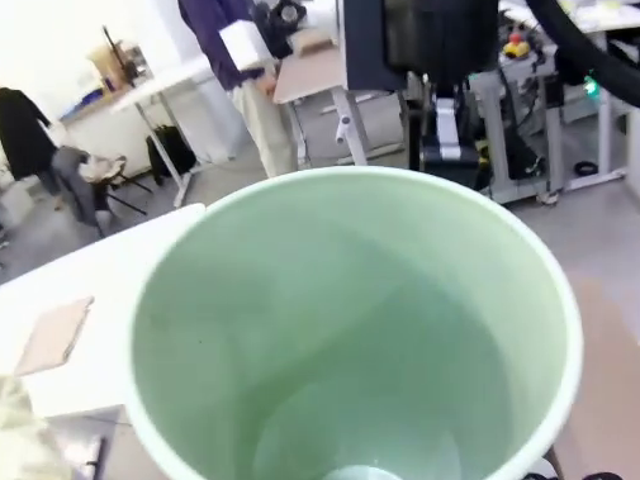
point (546, 437) vs point (195, 108) nearer ... Point (546, 437)
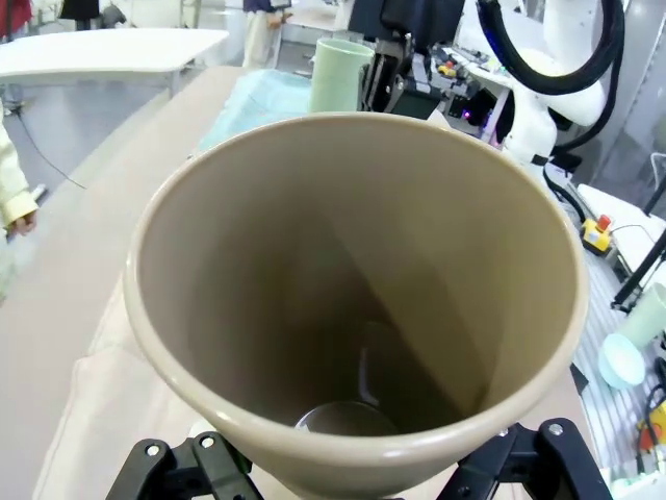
point (555, 67) vs point (625, 176) nearer ... Point (555, 67)
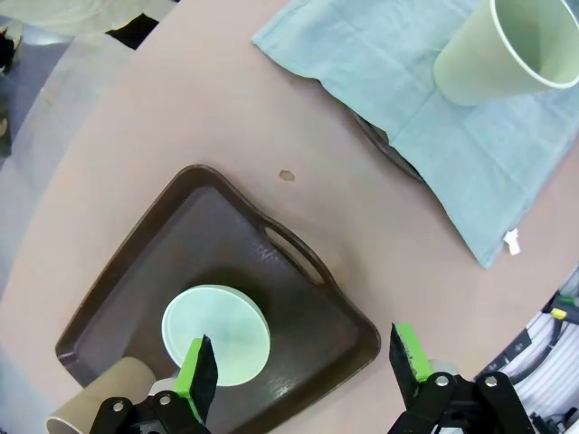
point (118, 291) vs point (259, 64) nearer ... Point (259, 64)
